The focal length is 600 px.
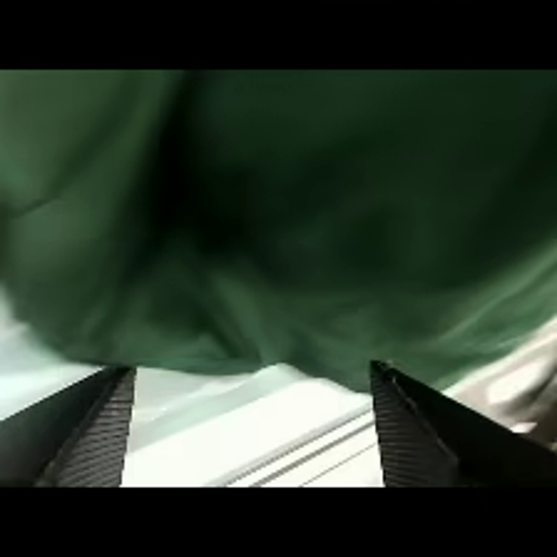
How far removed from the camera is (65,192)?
0.131 m

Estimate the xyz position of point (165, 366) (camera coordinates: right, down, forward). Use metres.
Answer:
(-0.030, 0.025, 0.190)

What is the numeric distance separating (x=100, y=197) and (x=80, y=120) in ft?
0.066

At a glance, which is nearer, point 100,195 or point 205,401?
point 100,195

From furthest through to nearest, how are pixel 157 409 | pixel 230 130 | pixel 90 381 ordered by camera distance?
pixel 157 409, pixel 230 130, pixel 90 381

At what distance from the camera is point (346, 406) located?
292 millimetres

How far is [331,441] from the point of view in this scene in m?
0.309

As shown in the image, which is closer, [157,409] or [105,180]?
[105,180]

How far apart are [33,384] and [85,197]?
0.058 metres

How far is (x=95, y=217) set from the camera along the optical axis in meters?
0.140

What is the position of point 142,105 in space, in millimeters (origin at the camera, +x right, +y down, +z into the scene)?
(-25, -39, 128)

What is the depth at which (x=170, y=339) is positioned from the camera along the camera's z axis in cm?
18.4

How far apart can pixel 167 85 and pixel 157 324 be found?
0.074 m

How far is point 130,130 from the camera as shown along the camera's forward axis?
0.130 meters

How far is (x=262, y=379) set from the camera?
0.229 metres

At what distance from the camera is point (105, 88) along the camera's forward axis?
121mm

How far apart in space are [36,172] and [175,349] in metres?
0.080

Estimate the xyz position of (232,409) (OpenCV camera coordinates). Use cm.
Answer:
(-1.0, 4.6, 23.0)

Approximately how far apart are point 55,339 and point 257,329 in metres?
0.074

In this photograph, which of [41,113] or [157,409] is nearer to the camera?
[41,113]

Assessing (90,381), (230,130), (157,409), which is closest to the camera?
(90,381)

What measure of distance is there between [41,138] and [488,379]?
359mm

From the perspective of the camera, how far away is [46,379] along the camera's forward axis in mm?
163
